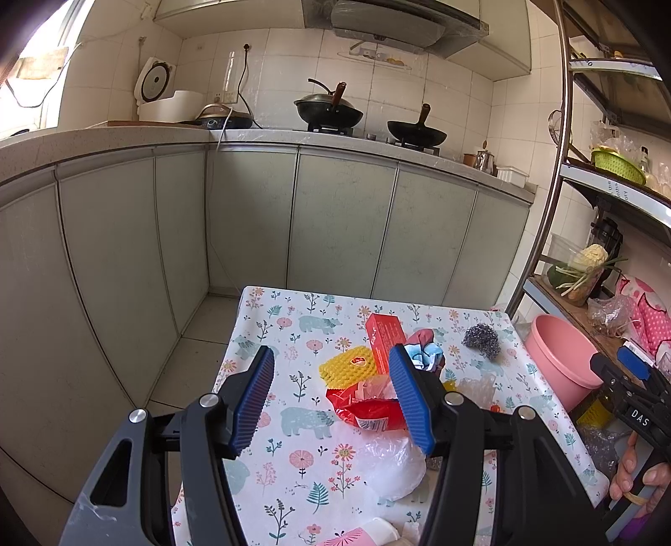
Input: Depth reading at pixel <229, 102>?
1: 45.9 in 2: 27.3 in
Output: 1
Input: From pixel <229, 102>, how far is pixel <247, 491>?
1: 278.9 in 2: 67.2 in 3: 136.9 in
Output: 2
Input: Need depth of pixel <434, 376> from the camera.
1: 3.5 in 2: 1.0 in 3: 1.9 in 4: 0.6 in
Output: 1
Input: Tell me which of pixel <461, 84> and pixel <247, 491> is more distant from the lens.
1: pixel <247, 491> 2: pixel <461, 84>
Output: 2
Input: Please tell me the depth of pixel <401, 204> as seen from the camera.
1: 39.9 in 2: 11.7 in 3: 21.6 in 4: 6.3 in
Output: 1
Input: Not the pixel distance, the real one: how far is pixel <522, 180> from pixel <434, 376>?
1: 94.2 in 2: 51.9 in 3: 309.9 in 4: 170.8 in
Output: 2
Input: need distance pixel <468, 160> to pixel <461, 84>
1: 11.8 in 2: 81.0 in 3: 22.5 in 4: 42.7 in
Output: 3
